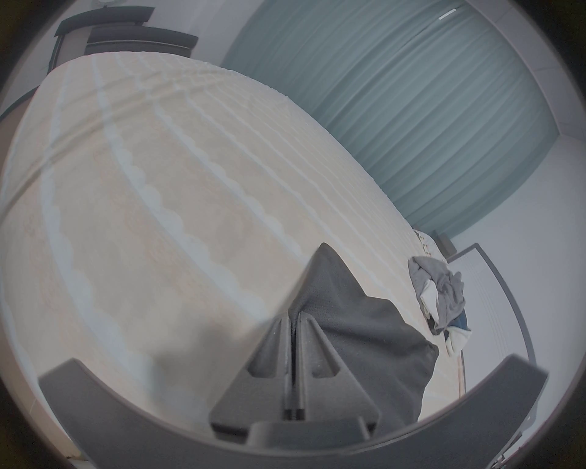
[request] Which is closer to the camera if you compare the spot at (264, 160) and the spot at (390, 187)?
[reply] the spot at (264, 160)
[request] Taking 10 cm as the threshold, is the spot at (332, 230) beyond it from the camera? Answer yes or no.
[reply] yes
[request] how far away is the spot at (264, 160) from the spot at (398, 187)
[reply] 151.5 cm
